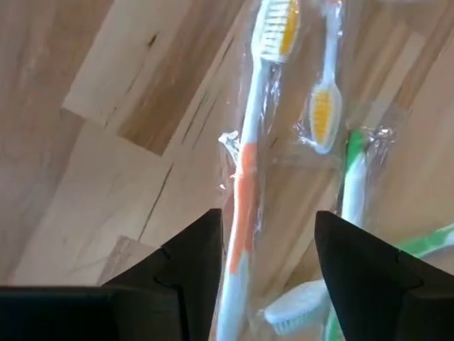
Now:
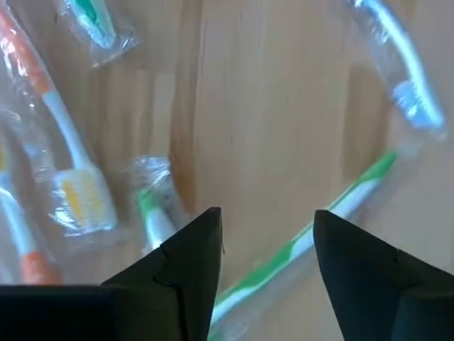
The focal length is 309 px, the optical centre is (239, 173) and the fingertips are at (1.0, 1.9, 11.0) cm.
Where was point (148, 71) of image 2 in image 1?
[407, 26]
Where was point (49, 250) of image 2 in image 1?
[269, 150]
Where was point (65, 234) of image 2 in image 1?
[290, 140]
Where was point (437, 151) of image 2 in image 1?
out of view
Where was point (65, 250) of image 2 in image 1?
[282, 155]
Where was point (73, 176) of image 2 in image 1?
[320, 87]
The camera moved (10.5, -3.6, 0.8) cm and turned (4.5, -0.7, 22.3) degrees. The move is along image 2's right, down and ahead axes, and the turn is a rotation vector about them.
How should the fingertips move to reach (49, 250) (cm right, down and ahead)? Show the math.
Match in image 1: (269, 150)
Lens distortion: small
With the camera's turn undone = (269, 150) rotated by (-4.5, 0.7, -22.3) degrees = (266, 163)
Disparity in x = 266 - 49 = 217 px
Pixels from centre = 266 - 239 = 27 px
Depth = (focal length · move right - pixels from centre · move ahead) / disparity = (309 · 10.5 - 27 · 0.8) / 217 = (3244.5 - 21.6) / 217 = 3222.9 / 217 = 14.9 cm
Right of the camera = (x - centre x) · depth / focal length = (49 - 239) · 14.9 / 309 = -9.2 cm
Down from the camera = (y - centre y) · depth / focal length = (250 - 173) · 14.9 / 309 = 3.7 cm
Offset = (right, down, depth) - fingertips = (-9.2, 3.7, 14.9) - (1.0, 1.9, 11.0) = (-10.2, 1.8, 3.9) cm
If I closed now, would that point be between the fingertips? no
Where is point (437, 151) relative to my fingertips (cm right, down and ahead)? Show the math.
Match in image 1: out of view, so can't triangulate
Depth ≈ 18.7 cm
Right of the camera = (x - centre x) · depth / focal length = (437 - 239) · 18.7 / 309 = 12.0 cm
Down from the camera = (y - centre y) · depth / focal length = (151 - 173) · 18.7 / 309 = -1.3 cm
Offset = (right, down, depth) - fingertips = (12.0, -1.3, 18.7) - (1.0, 1.9, 11.0) = (11.0, -3.2, 7.7) cm
If I closed now, would that point be between the fingertips? no
